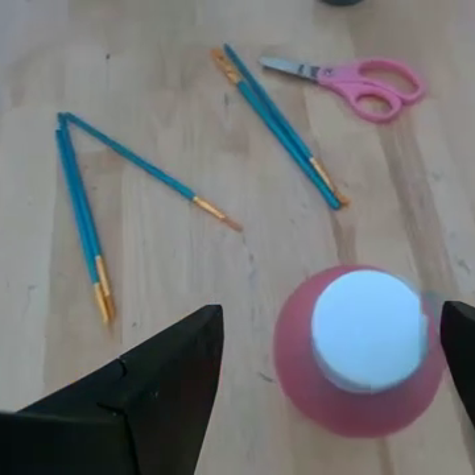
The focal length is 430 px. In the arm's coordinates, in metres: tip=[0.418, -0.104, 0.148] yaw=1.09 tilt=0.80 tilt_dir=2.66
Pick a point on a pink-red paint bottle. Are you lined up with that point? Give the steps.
Pink-red paint bottle: pixel (359, 356)
Where the gripper would land if it went straight down: (329, 316)
Error right in the picture ~ 0.006 m
Error up in the picture ~ -0.012 m
Picture right, in the arm's axes = (cos(yaw), sin(yaw)) = (cos(1.09), sin(1.09)) = (0.462, 0.887)
Picture up, in the arm's axes = (-sin(yaw), cos(yaw)) = (-0.887, 0.462)
Move = error right * picture right + error up * picture up = 0.006 * (0.462, 0.887) + (-0.012) * (-0.887, 0.462) = (0.013, 0.000) m
Target = tip + move = (0.418, -0.104) + (0.013, 0.000) = (0.431, -0.104) m
Distance to move = sqrt(0.013**2 + 0.000**2) = 0.013 m
Lined up (within 0.02 m)? 0.013 < 0.02, so yes
